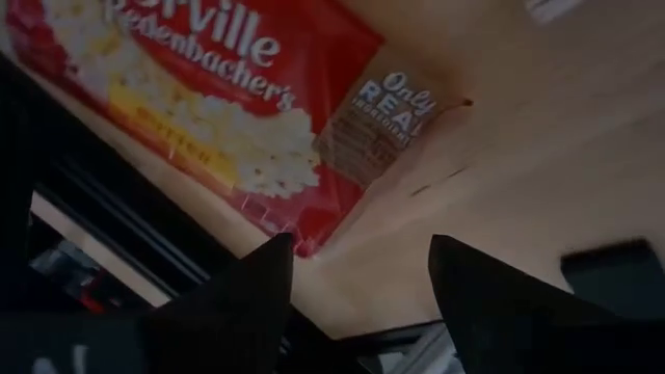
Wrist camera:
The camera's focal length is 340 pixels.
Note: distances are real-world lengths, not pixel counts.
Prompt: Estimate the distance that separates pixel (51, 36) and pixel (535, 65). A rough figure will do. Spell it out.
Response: nineteen centimetres

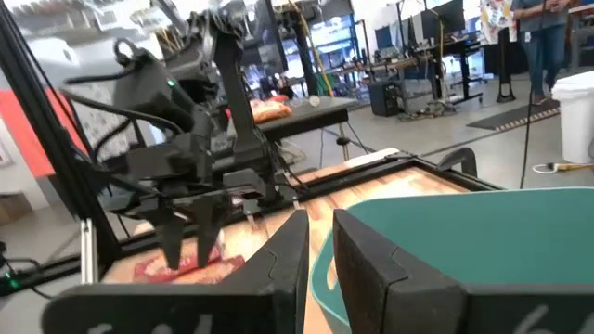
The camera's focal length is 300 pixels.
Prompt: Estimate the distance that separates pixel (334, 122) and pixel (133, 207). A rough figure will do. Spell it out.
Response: seventy-seven centimetres

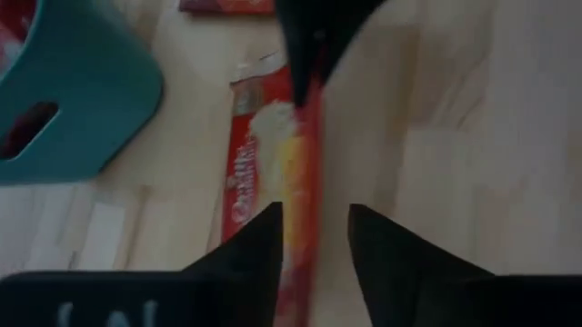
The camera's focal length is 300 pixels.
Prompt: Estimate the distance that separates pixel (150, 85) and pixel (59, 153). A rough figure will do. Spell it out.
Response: nine centimetres

